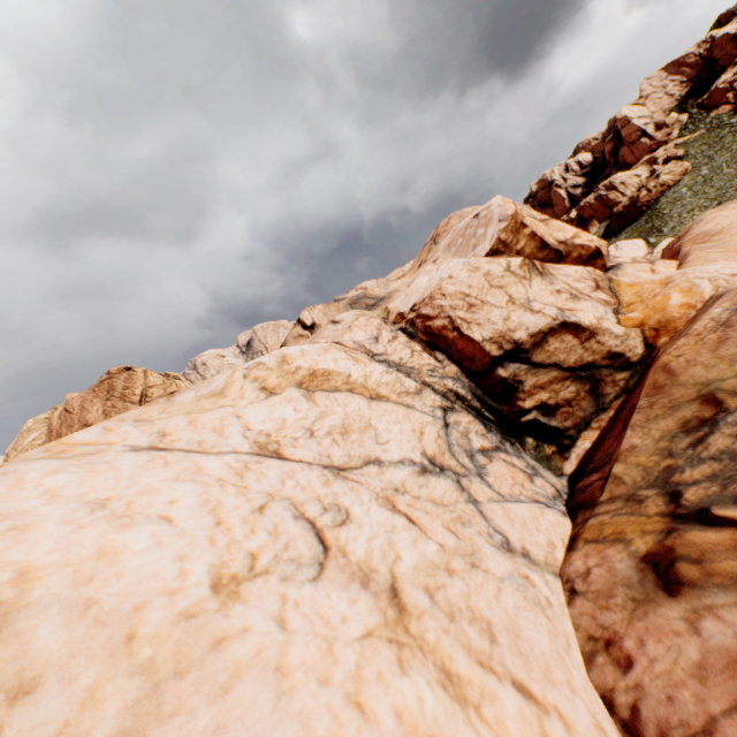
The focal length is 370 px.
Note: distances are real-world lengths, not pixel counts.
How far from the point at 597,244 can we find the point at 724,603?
17.6 meters

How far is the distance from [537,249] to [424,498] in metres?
13.7

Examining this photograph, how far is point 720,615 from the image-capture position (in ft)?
15.9

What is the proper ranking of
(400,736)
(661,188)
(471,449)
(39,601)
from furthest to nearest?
(661,188), (471,449), (39,601), (400,736)

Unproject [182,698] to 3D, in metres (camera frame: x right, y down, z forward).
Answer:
(-1.92, 3.41, 3.81)

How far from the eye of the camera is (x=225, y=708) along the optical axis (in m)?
3.74

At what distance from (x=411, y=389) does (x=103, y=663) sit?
10.3 meters

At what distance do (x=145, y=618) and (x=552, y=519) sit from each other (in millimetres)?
8868

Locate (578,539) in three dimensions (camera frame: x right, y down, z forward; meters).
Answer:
(4.62, 3.76, 8.11)

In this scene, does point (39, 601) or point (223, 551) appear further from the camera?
point (223, 551)

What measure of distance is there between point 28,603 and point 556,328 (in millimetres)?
14108

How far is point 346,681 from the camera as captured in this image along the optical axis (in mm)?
4234

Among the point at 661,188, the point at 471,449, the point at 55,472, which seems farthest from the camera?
the point at 661,188

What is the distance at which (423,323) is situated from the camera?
14.9 meters

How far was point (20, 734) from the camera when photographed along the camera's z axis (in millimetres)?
3355

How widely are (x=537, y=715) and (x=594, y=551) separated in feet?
11.8

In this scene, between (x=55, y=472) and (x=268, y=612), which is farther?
(x=55, y=472)

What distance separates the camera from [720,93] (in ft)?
182

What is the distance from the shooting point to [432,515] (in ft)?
28.0

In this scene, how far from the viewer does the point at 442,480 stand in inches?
393

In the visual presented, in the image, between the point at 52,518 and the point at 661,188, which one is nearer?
the point at 52,518

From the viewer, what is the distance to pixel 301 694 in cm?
392

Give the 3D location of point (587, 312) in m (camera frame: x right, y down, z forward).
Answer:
(7.94, -2.02, 13.34)
